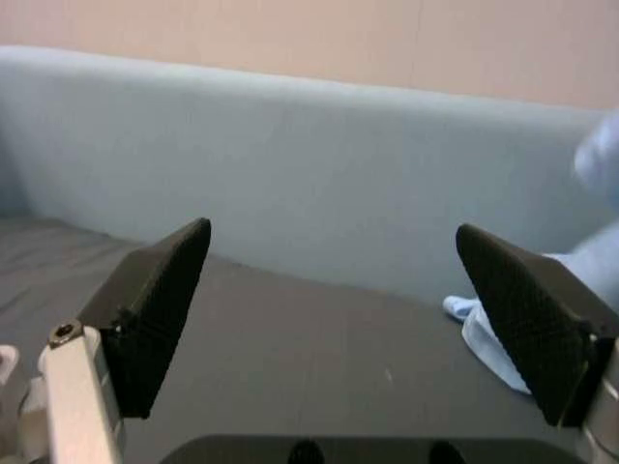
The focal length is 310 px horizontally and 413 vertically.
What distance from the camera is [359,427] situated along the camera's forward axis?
1.438 ft

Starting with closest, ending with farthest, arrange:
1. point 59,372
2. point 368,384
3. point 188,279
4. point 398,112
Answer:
1. point 59,372
2. point 188,279
3. point 368,384
4. point 398,112

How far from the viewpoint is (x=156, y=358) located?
91 millimetres

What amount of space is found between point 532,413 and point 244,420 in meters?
0.446

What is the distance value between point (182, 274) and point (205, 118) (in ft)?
2.459

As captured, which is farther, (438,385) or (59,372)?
(438,385)

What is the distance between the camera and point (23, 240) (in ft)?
2.503

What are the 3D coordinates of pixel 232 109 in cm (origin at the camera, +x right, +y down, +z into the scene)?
(-18.0, -23.4, 77.1)

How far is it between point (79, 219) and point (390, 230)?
0.899 metres

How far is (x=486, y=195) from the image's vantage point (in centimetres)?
70.6

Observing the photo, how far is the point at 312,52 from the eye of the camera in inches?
31.90

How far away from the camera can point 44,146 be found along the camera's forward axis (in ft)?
2.928

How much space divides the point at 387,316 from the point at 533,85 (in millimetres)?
543

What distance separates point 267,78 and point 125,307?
76.2 cm

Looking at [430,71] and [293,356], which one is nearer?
[293,356]

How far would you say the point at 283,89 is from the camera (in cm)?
75.7

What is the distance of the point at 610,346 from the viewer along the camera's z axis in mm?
74

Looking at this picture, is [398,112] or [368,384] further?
[398,112]

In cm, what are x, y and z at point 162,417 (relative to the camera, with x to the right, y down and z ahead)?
(-19.3, 18.3, 41.9)

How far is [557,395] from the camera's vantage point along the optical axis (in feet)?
0.276

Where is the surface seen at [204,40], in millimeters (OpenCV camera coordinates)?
(-276, -402, 852)

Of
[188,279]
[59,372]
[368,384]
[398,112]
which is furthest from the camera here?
[398,112]

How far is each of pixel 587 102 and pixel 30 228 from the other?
1.423 metres
